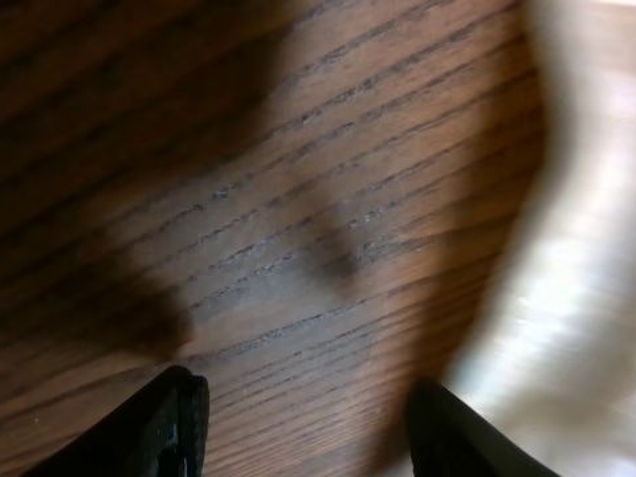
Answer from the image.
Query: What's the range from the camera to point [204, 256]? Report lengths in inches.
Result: I'd estimate 3.4 in.
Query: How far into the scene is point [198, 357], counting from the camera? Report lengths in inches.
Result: Somewhere near 4.0 in.
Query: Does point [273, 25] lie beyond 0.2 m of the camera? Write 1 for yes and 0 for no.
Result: 0
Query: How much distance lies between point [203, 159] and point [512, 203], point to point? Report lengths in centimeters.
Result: 7.2 cm or so.
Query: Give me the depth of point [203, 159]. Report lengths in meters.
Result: 0.077 m, roughly.
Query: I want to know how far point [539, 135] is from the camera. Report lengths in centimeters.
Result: Looks like 9.4 cm.
